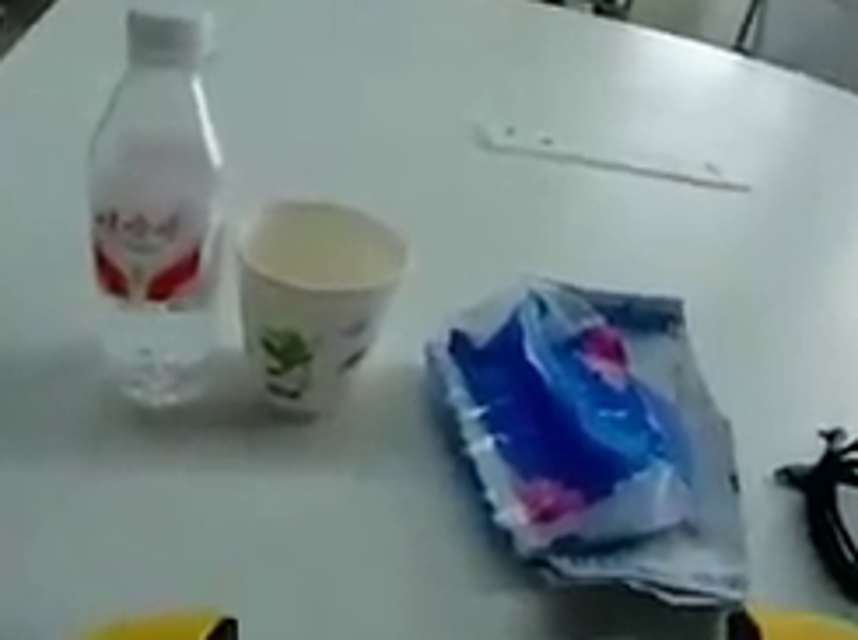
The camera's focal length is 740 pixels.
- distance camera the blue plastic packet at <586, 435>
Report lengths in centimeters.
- about 31.8cm
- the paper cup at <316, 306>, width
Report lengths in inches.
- about 2.5in
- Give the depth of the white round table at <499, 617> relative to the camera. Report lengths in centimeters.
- about 27.6cm
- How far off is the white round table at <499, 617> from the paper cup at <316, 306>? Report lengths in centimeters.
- about 14.4cm
